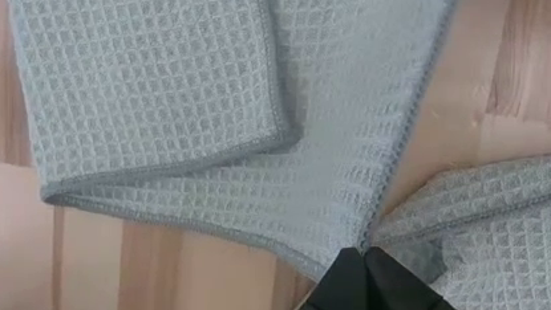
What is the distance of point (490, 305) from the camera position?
19.2cm

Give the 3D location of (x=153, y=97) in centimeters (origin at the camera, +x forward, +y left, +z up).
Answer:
(22.3, 6.0, 2.8)

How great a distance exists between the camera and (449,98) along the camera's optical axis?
195 mm

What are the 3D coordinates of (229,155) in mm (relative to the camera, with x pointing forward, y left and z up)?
(216, 22, -1)

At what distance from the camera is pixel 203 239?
0.233 metres

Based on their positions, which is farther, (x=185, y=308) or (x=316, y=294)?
(x=185, y=308)

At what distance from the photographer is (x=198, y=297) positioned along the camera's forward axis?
0.237 m

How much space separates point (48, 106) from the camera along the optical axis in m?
0.232

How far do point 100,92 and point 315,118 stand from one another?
0.361 ft

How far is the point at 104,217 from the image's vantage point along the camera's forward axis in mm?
248

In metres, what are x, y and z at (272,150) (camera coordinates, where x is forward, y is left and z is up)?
(0.216, 0.001, 0.002)

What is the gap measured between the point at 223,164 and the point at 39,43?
112 millimetres

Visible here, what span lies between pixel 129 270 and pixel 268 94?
5.09 inches

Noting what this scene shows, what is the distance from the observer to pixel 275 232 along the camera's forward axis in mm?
215

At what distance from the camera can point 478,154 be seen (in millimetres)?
194

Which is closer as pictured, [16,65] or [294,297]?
[294,297]

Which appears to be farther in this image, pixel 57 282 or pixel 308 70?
pixel 57 282

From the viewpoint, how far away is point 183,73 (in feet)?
0.717

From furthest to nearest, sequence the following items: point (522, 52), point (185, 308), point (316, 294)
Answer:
point (185, 308) > point (522, 52) > point (316, 294)

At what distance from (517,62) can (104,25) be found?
0.198m

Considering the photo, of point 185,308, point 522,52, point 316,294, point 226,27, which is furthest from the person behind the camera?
point 185,308

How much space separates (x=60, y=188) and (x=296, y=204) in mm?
123

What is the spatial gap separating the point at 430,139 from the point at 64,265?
0.714ft
